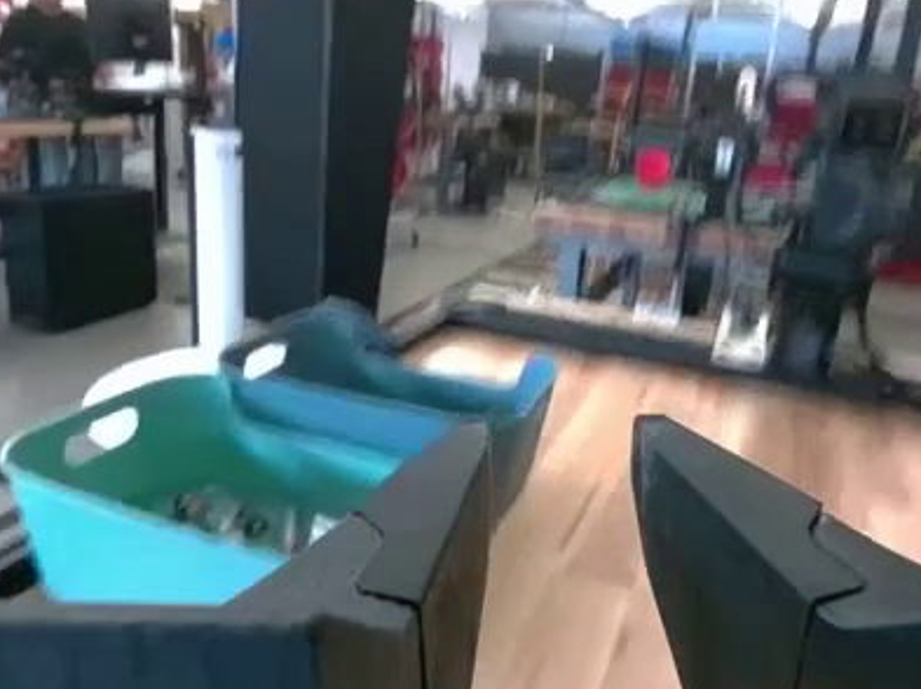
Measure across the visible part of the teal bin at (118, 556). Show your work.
True size ≈ 14.9 cm
Edge pixels: (33, 551), (329, 439)
Size in the image = √((329 - 33)² + (551 - 439)²) = 316 px
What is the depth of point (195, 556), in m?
0.298
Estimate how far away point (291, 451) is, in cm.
43.2
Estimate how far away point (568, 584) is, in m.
0.412
